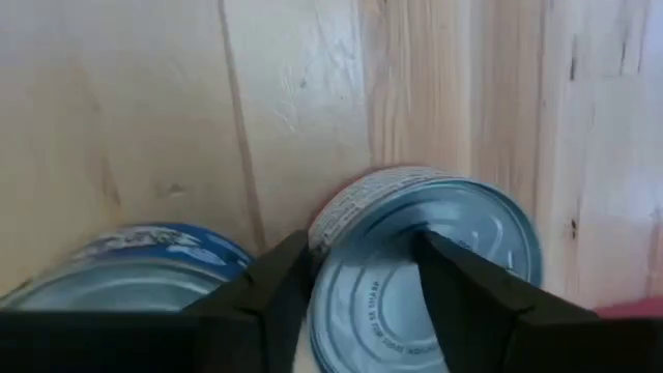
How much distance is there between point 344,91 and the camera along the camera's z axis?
115 millimetres

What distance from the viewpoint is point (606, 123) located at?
0.475 ft

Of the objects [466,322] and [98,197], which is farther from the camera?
[98,197]

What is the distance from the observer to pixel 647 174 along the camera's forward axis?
158 mm

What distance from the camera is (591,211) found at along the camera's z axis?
155 millimetres

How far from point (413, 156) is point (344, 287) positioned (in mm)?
55

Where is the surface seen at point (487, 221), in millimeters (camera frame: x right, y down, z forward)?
(50, 11, 108)

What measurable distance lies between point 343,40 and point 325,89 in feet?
0.055

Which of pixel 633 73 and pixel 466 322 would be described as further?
pixel 633 73

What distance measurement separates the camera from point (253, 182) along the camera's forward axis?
115mm

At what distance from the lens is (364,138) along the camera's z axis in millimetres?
120

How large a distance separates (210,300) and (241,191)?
5.6 cm

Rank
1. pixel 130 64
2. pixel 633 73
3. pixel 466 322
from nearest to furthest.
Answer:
pixel 466 322, pixel 130 64, pixel 633 73

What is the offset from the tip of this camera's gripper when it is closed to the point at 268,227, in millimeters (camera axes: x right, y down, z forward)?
(-33, -5, 11)

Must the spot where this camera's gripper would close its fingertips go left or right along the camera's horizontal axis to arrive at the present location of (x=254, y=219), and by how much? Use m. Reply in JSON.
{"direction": "left", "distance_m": 0.038}

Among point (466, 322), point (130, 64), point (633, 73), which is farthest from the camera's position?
point (633, 73)

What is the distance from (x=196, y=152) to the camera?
10.8cm

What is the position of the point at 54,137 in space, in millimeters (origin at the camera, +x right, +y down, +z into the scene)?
(-81, -15, 98)

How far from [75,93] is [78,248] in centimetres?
4.8

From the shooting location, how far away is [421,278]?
10.2 cm

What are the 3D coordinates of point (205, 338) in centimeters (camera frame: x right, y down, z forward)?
(-1.4, 1.7, 3.8)

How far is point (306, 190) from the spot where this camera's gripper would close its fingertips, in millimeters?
29

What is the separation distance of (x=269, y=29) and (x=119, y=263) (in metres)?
0.080

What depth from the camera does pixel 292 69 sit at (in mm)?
109

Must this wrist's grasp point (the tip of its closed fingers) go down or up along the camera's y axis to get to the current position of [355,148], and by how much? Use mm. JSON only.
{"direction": "up", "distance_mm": 33}

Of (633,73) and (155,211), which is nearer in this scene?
(155,211)

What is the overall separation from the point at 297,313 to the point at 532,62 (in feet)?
0.413
